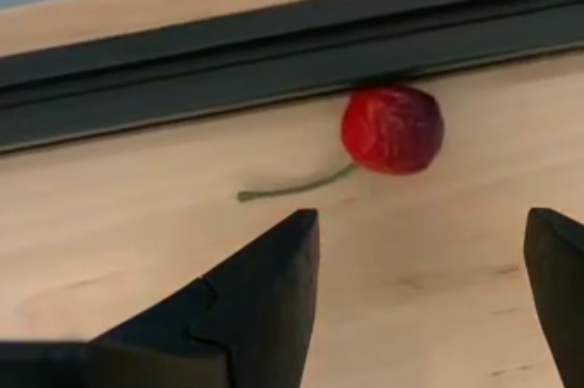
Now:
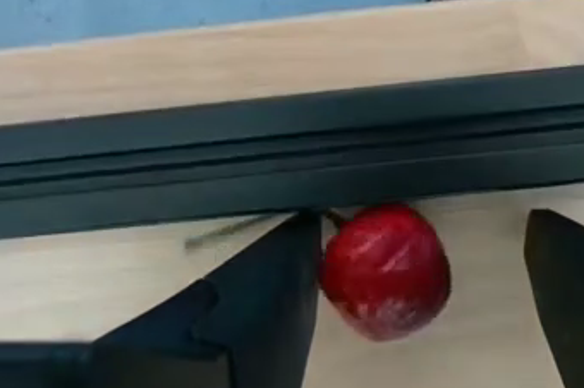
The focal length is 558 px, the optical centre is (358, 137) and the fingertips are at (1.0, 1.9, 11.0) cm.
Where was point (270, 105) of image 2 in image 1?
[276, 11]
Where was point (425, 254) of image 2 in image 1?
[426, 115]
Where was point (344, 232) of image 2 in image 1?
[353, 106]
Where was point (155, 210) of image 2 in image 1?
[181, 107]
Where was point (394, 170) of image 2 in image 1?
[389, 54]
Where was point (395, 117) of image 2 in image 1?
[386, 11]
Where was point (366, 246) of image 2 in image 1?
[373, 111]
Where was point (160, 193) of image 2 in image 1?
[181, 90]
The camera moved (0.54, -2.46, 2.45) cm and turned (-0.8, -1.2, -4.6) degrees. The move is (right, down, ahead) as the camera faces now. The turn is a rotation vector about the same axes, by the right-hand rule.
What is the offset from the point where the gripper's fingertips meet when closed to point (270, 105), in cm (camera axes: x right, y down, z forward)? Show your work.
Match in image 1: (276, 11)
Lens distortion: small
Without the rotation = (276, 11) rotated by (0.8, 1.2, 4.6) degrees = (298, -3)
Parallax in y = -3 − 105 = -108 px
Pixels from centre = -3 − 137 = -140 px
Depth = (focal length × move down − pixels from centre × move ahead) / parallax = (558 × (-2.46) − (-140) × 2.45) / (-108) = (-1372.68 − (-343)) / (-108) = -1029.68 / (-108) = 9.5 cm
Right of the camera = (x − centre x) × depth / focal length = (270 − 358) × 9.5 / 558 = -1.5 cm
Down from the camera = (y − centre y) × depth / focal length = (105 − 137) × 9.5 / 558 = -0.5 cm
Offset = (right, down, depth) − fingertips = (-1.5, -0.5, 9.5) − (1.0, 1.9, 11.0) = (-2.5, -2.4, -1.5) cm
Would the fingertips close on that exact spot? no
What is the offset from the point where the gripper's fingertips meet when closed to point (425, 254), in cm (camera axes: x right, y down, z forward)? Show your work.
Match in image 1: (426, 115)
Lens distortion: small
Without the rotation = (426, 115) rotated by (0.8, 1.2, 4.6) degrees = (440, 113)
Parallax in y = 113 − 254 = -141 px
Pixels from centre = 113 − 137 = -24 px
Depth = (focal length × move down − pixels from centre × move ahead) / parallax = (558 × (-2.46) − (-24) × 2.45) / (-141) = (-1372.68 − (-58.8)) / (-141) = -1313.88 / (-141) = 9.3 cm
Right of the camera = (x − centre x) × depth / focal length = (425 − 358) × 9.3 / 558 = 1.1 cm
Down from the camera = (y − centre y) × depth / focal length = (254 − 137) × 9.3 / 558 = 2.0 cm
Offset = (right, down, depth) − fingertips = (1.1, 2.0, 9.3) − (1.0, 1.9, 11.0) = (0.1, 0.1, -1.7) cm
Would the fingertips close on that exact spot? yes
